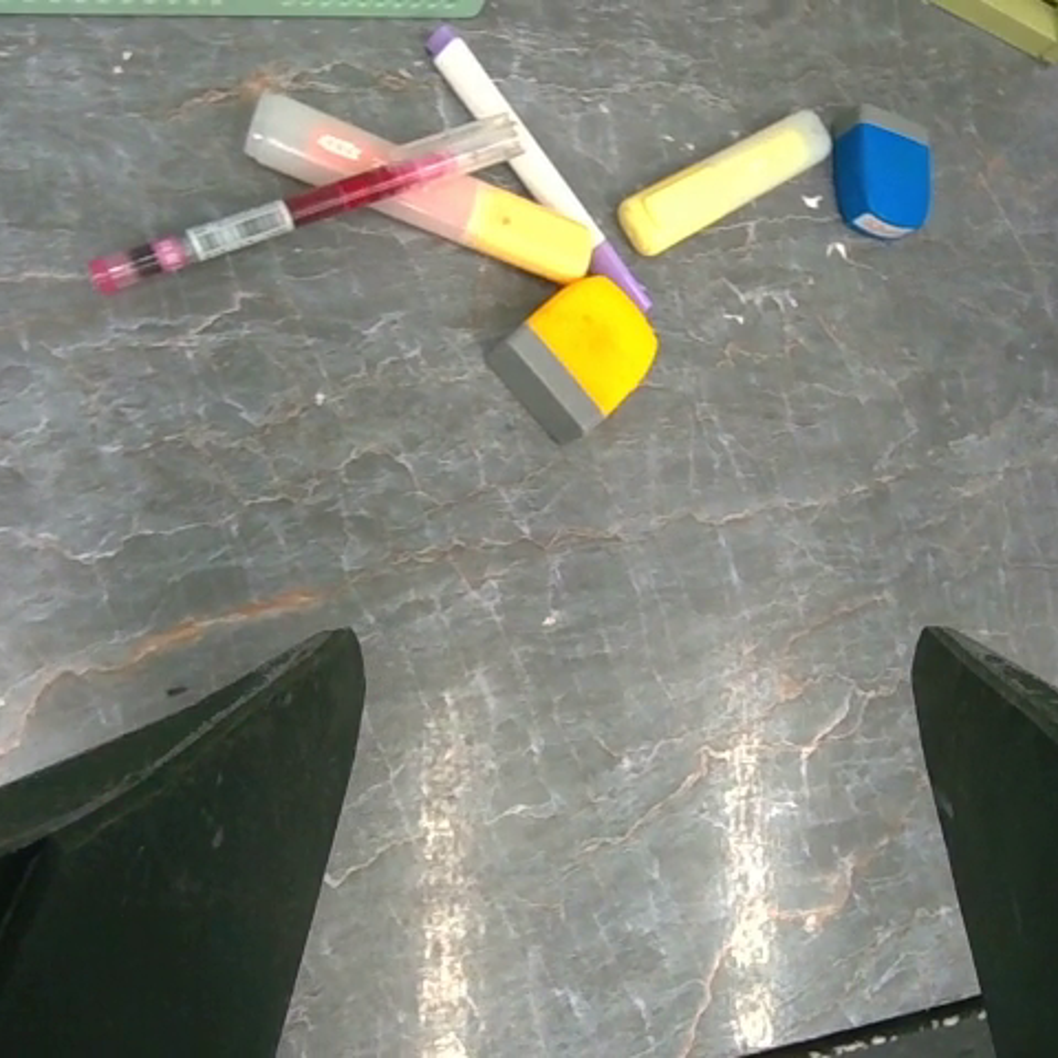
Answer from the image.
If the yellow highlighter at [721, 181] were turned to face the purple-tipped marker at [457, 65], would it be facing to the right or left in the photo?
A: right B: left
B
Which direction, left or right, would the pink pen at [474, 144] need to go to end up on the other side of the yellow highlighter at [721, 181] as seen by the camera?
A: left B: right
B
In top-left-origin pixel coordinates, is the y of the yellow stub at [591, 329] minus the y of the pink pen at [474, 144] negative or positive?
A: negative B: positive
B
